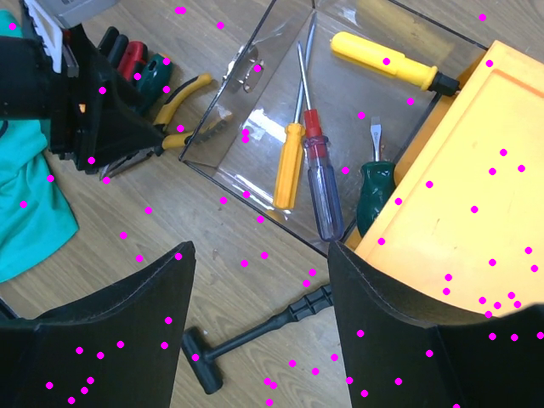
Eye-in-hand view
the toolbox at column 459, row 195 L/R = right
